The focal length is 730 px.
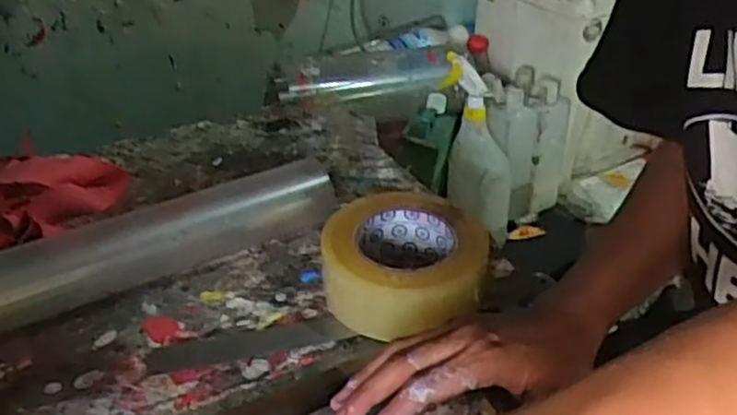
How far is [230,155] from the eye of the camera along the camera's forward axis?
0.726 meters

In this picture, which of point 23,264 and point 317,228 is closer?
point 23,264

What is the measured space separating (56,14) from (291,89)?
0.288m

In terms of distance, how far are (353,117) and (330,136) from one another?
82mm

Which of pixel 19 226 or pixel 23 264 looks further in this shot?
pixel 19 226

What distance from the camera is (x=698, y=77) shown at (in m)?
0.450

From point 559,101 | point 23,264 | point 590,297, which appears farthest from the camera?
point 559,101

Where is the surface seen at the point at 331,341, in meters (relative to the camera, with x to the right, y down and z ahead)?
(-0.028, 0.099, 0.540)

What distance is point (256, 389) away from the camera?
506 mm

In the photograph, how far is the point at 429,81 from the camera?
0.993m

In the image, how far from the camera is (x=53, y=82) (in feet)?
2.951

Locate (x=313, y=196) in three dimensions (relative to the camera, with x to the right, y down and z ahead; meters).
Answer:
(-0.046, -0.009, 0.616)

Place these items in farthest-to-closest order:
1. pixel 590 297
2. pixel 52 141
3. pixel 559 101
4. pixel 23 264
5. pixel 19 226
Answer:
pixel 559 101 → pixel 52 141 → pixel 19 226 → pixel 23 264 → pixel 590 297

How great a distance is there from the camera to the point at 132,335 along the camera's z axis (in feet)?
1.769

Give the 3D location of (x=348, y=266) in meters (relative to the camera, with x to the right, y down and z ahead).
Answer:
(-0.014, 0.042, 0.530)

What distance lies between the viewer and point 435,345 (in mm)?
442

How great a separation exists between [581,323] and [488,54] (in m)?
0.662

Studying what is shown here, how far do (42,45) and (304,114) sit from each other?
0.346 m

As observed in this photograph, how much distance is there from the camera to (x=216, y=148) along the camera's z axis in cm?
73.2

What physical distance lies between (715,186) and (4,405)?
484 millimetres

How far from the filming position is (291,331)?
546mm

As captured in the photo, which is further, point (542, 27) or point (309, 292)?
point (542, 27)

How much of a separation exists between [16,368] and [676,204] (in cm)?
48.3
